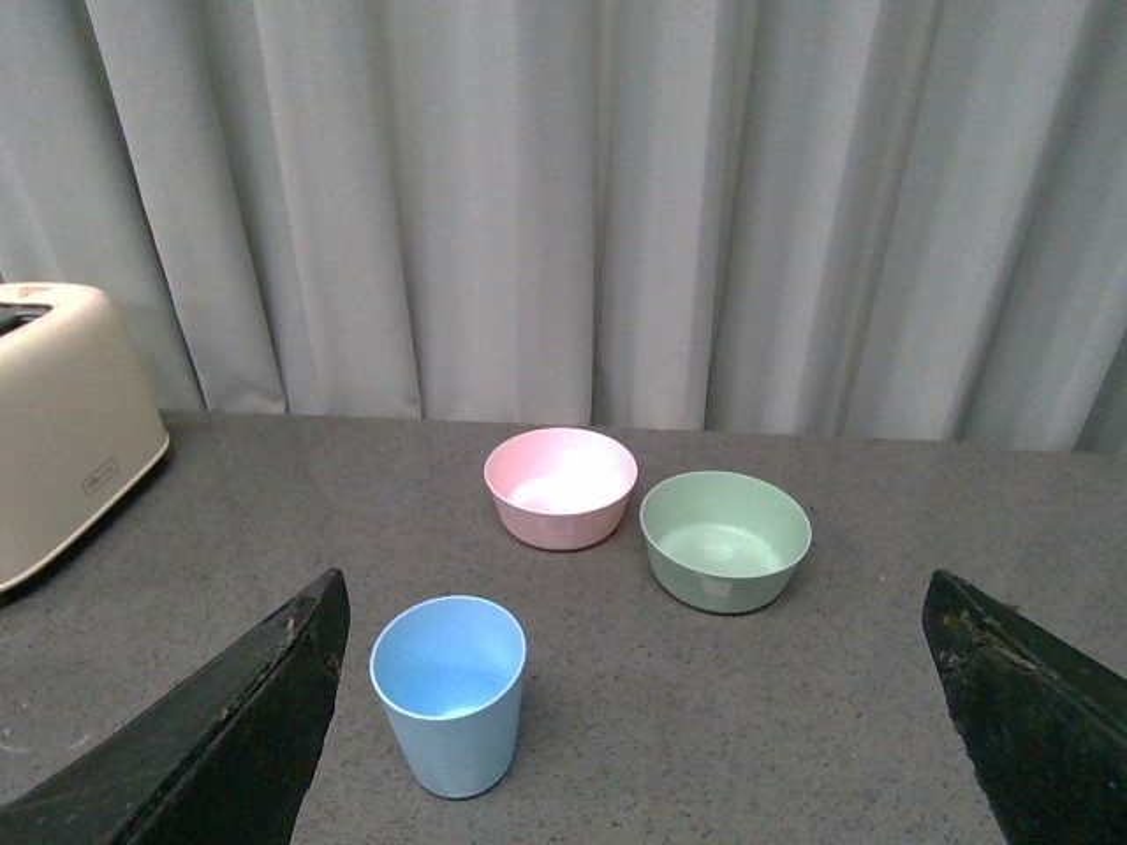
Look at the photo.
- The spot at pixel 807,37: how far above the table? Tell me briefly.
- It's 34.1cm up.
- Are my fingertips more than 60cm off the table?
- No
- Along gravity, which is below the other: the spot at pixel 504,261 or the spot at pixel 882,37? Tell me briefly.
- The spot at pixel 504,261 is lower.
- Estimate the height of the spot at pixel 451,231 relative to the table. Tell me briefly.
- Its height is 19.0cm.
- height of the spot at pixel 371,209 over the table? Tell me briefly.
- It's 21.2cm up.
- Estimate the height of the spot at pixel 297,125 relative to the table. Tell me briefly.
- It's 28.1cm up.
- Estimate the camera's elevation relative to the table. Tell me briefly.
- It's 35.3cm up.
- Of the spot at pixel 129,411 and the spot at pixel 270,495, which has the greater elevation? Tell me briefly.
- It's the spot at pixel 129,411.
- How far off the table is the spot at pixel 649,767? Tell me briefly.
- Its height is 0.0cm.
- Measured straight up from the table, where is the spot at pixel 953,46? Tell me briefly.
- It's 33.5cm up.
